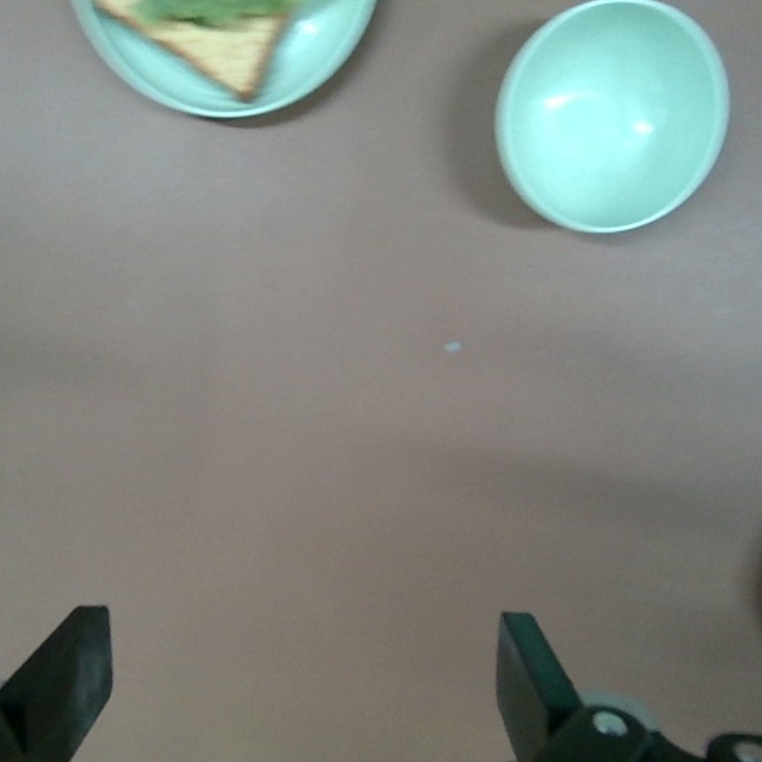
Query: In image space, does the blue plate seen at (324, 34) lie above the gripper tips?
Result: Yes.
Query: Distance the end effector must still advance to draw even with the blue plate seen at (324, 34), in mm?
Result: Around 293 mm to go.
